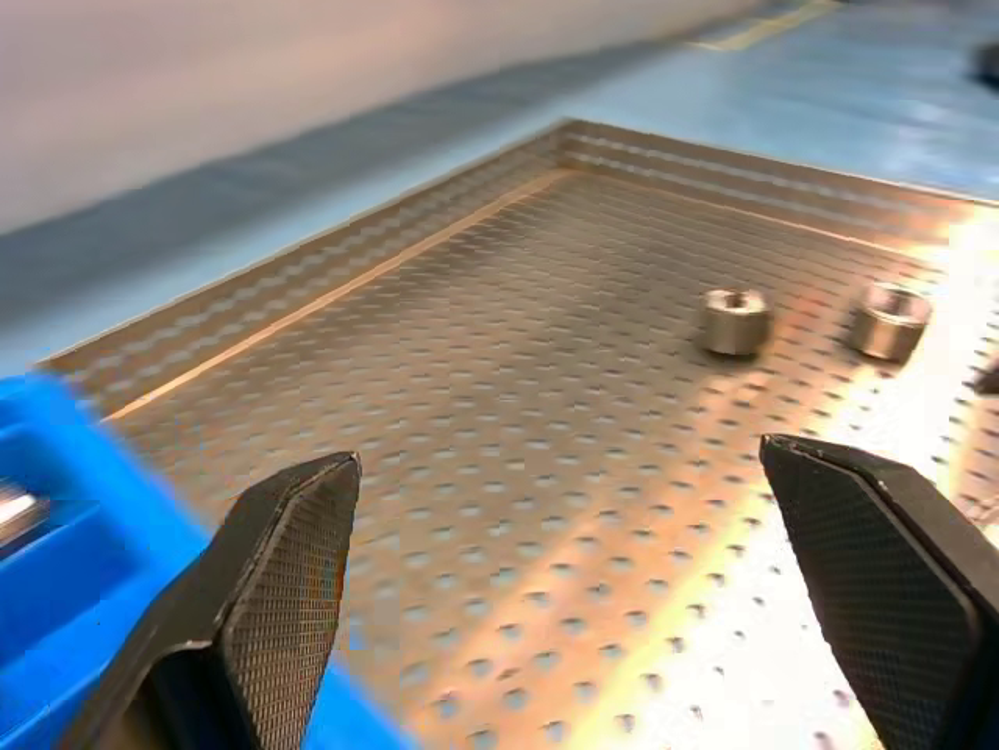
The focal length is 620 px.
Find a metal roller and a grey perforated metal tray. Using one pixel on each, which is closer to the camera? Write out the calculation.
Metal roller: pixel (737, 316), depth: about 29.3 cm
Grey perforated metal tray: pixel (573, 574), depth: about 21.3 cm
Compare the depths: 21.3 < 29.3
Closer: grey perforated metal tray
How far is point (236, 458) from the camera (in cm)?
25.9
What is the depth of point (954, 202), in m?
0.352
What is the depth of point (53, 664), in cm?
18.8
